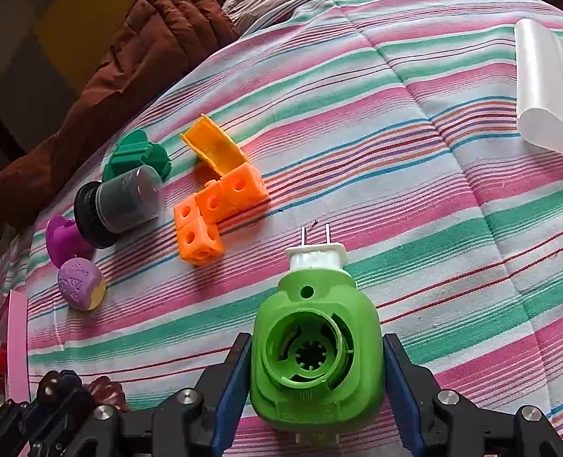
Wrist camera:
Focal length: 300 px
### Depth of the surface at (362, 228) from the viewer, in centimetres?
14.6

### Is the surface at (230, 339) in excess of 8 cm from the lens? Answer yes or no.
Yes.

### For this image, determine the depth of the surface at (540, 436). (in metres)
0.038

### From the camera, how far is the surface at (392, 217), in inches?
5.6

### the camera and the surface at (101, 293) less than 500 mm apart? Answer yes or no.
Yes.

